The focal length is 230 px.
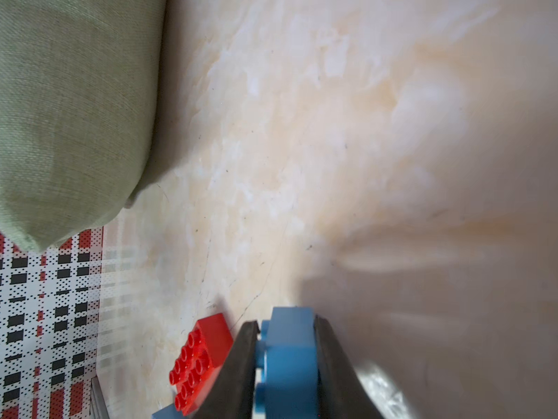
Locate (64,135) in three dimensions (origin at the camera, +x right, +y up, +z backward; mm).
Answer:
(-145, 47, -160)

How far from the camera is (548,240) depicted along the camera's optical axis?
0.062 meters

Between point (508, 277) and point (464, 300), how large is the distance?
0.045 ft

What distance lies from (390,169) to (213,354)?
0.145 meters

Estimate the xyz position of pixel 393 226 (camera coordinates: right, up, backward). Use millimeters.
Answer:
(45, -6, -92)

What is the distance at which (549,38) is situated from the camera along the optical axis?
0.206 ft

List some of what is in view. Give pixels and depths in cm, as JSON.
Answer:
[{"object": "light blue brick", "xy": [288, 355], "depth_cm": 7.3}, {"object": "red brick", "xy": [199, 359], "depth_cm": 15.7}]

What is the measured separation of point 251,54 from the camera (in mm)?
162

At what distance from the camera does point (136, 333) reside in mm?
335

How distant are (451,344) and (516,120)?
68 millimetres

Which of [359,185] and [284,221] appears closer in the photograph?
[359,185]

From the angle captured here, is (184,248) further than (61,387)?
No

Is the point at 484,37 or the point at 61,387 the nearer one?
the point at 484,37

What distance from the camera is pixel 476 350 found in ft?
0.239

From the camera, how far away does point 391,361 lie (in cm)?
9.1

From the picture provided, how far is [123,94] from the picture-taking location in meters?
0.195

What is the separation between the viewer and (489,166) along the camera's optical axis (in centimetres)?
7.1

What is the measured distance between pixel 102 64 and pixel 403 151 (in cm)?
22.4
